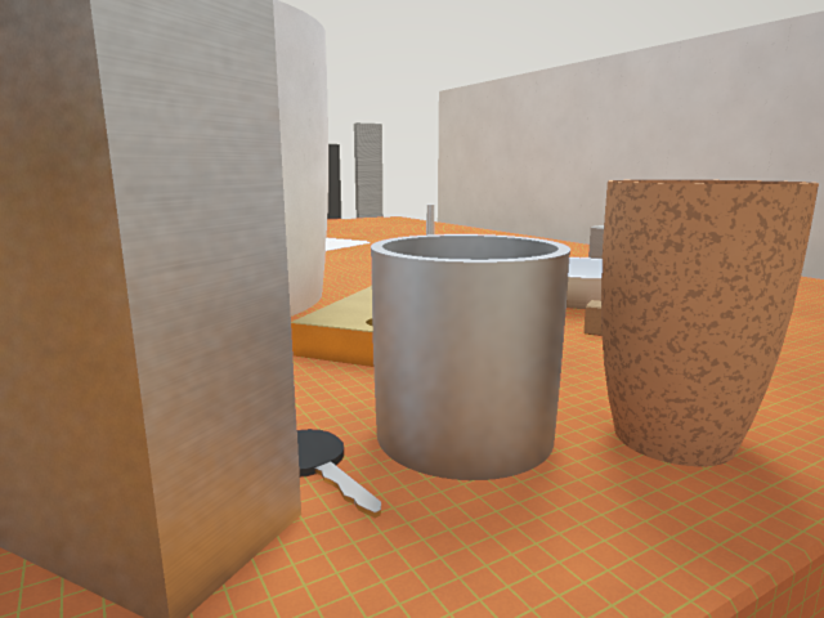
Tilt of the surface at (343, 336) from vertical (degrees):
0
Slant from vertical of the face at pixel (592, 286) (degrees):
26
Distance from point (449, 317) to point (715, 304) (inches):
3.1
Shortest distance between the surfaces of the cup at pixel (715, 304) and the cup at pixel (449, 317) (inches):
0.5
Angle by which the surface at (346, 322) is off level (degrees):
1
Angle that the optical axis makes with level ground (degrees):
14
